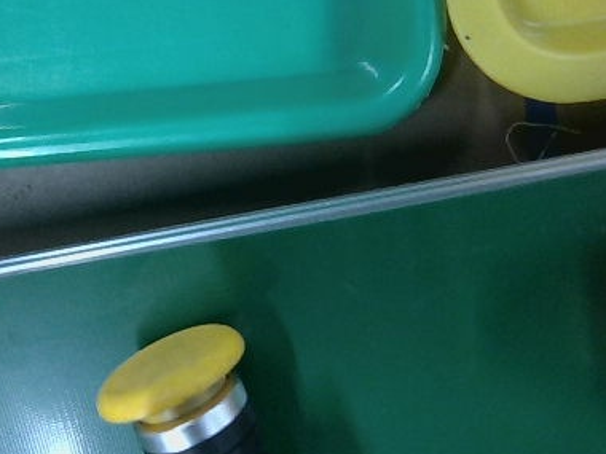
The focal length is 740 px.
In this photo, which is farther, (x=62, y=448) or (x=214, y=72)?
(x=214, y=72)

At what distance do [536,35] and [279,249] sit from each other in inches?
4.24

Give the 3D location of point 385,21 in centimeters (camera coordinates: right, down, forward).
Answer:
(2.5, -6.4, 23.5)

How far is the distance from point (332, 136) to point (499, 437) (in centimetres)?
9.9

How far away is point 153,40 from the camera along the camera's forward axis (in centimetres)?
24.7

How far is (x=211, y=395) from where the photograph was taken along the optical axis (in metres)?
0.183

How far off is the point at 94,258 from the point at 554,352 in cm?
12.3

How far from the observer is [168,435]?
0.573 feet

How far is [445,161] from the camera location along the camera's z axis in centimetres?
25.8

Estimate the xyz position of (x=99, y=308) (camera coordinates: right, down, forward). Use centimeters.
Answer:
(-5.4, 2.2, 19.3)

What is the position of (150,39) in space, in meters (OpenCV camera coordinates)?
(-0.051, -0.063, 0.246)

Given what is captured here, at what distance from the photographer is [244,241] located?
0.630 ft

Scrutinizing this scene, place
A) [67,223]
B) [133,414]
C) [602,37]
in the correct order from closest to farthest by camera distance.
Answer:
[133,414] < [602,37] < [67,223]

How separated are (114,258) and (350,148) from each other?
0.098 metres

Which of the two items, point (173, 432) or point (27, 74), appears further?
point (27, 74)

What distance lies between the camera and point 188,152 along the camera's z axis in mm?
231

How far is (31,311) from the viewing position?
0.193 meters

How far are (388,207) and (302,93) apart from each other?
0.064m

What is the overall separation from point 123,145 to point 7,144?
3.7cm

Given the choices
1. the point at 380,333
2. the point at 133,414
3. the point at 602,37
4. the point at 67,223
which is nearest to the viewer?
the point at 133,414

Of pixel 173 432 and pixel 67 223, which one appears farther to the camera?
pixel 67 223

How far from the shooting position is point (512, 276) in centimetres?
19.4

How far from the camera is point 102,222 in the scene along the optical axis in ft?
0.849
